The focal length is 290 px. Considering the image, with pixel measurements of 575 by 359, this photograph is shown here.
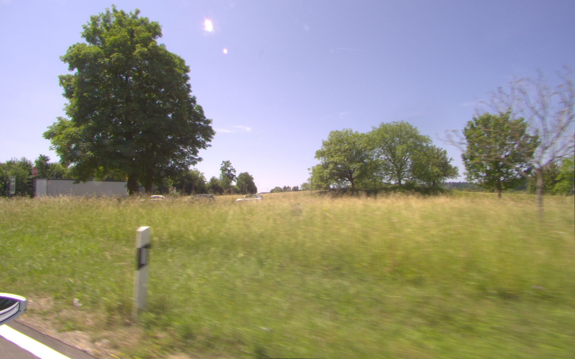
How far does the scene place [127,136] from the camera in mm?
22433

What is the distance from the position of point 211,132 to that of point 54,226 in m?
19.3

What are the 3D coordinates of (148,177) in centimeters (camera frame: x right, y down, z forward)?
(-1085, -58, 2283)

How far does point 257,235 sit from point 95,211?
6749 millimetres

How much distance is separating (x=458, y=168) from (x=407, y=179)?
43.0 feet

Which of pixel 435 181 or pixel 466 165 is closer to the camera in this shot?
pixel 466 165

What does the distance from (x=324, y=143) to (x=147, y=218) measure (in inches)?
1988

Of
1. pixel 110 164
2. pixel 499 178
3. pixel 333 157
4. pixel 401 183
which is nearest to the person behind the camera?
pixel 110 164

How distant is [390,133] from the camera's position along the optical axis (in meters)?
54.0

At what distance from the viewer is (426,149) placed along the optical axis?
5415 cm

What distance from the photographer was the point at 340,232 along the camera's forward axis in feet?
20.8

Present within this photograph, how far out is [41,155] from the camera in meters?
74.5

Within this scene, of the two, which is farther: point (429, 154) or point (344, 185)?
point (429, 154)

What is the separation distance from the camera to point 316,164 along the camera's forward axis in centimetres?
5710

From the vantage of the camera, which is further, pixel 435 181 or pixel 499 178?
pixel 435 181

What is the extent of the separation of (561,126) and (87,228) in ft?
49.2

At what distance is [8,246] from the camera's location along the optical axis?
774cm

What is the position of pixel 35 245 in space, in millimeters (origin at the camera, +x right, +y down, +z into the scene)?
(-7112, 1628, 8280)

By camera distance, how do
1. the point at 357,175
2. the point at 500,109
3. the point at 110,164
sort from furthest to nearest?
the point at 357,175, the point at 110,164, the point at 500,109

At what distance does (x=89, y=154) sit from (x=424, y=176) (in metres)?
56.0

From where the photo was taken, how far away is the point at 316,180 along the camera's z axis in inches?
2061

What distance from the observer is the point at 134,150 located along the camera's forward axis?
19.8m

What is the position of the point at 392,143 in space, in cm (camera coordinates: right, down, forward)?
(1954, -752, 5472)
